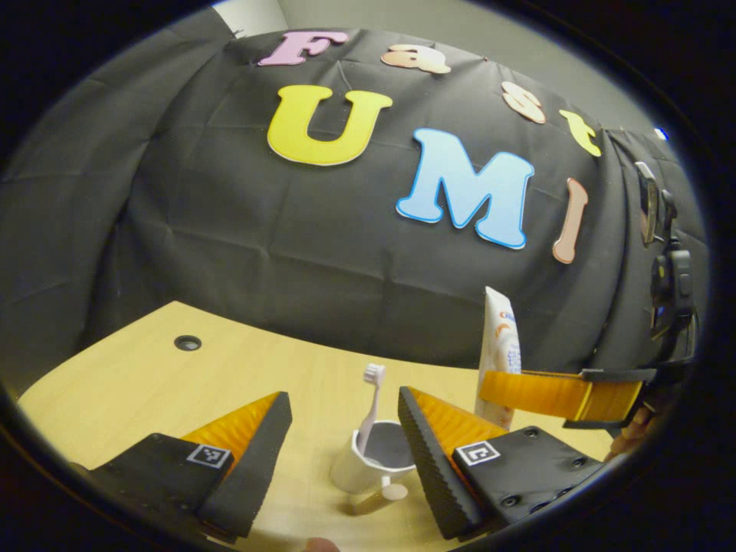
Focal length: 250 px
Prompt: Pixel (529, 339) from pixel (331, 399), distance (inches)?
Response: 29.2

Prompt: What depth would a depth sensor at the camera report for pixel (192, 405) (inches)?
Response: 9.7

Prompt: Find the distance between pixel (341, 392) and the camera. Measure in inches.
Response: 16.0

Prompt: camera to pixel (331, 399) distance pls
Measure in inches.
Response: 15.0

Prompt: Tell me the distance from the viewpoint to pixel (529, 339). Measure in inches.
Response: 28.7

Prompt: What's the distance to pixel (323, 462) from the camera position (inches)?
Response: 9.1

